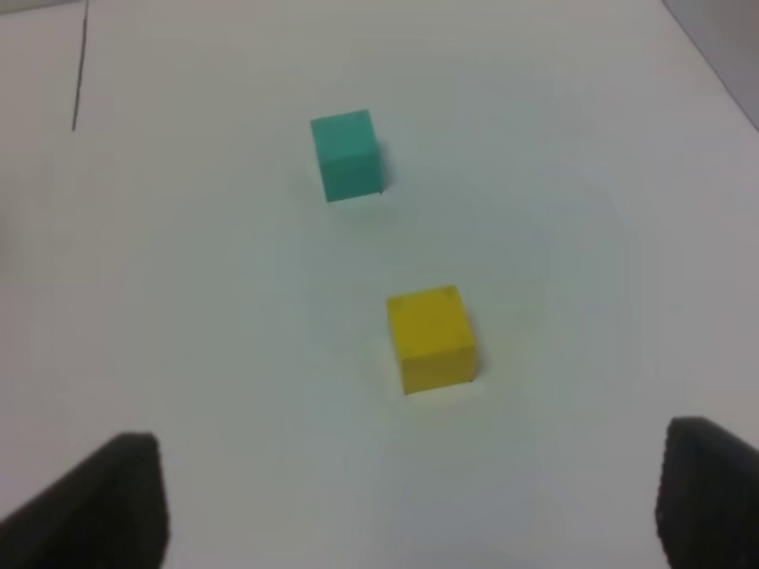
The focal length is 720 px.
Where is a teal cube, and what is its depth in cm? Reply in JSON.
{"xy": [349, 157], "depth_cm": 46.0}
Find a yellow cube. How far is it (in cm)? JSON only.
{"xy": [435, 346], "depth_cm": 36.8}
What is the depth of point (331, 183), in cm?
47.5
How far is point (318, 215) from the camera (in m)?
0.485
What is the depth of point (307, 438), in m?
0.382
